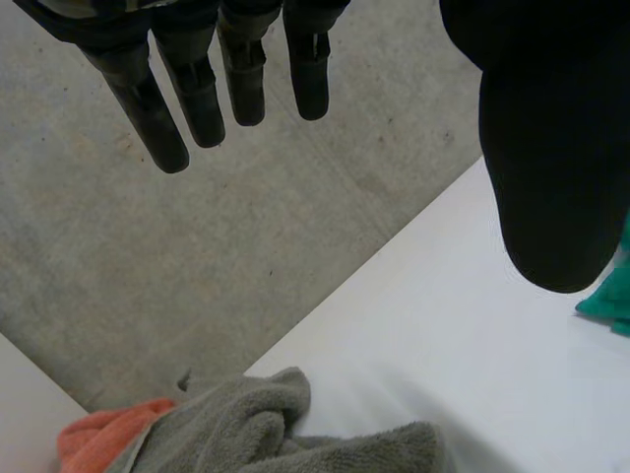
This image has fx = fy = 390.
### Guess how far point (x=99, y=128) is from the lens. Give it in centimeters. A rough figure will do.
The camera is 59 centimeters from point (x=99, y=128).

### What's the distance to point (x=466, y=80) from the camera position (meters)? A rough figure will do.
Roughly 0.74 meters from the viewpoint.

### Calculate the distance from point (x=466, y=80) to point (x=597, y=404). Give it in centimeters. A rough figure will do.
~67 centimeters

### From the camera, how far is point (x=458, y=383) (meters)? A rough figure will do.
I'd estimate 0.31 meters.

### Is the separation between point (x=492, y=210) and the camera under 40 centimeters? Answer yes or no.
No

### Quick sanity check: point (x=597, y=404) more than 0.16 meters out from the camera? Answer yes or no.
Yes

